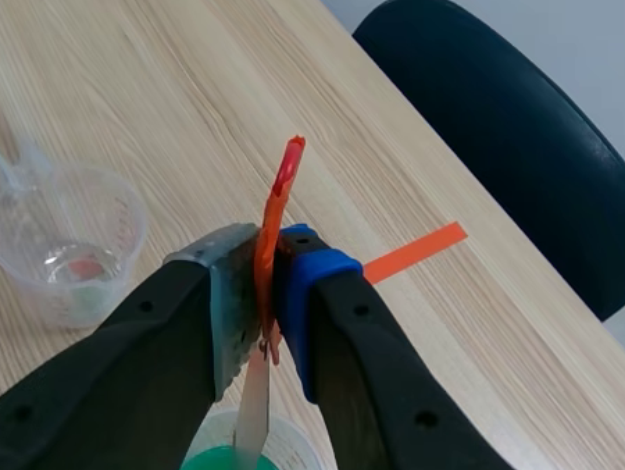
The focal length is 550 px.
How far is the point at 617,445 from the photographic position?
0.448 m

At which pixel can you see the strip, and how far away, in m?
(418,252), 0.506 m

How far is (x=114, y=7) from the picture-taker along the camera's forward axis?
578mm

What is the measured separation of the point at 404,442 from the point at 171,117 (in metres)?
0.496

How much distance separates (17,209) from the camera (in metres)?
0.358

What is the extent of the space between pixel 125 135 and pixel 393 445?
47.8 centimetres

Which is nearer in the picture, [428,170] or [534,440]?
[534,440]

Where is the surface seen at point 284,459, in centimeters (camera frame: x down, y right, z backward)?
(13.7, -1.7, -33.2)

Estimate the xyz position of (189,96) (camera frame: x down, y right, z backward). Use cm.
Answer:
(-13.7, -12.1, -53.8)

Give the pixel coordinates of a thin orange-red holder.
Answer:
(279, 199)

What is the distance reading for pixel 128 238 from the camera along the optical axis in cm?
41.3

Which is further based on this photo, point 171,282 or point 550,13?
point 550,13

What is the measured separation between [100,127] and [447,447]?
0.490 m

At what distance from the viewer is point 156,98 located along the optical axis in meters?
0.525

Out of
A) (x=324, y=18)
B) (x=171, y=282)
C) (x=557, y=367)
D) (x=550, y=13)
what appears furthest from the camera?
(x=550, y=13)

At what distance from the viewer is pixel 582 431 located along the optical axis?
0.447 m

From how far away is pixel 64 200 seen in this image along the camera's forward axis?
0.387m

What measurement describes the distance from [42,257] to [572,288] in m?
0.489

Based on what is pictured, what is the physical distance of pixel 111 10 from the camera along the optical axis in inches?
22.66
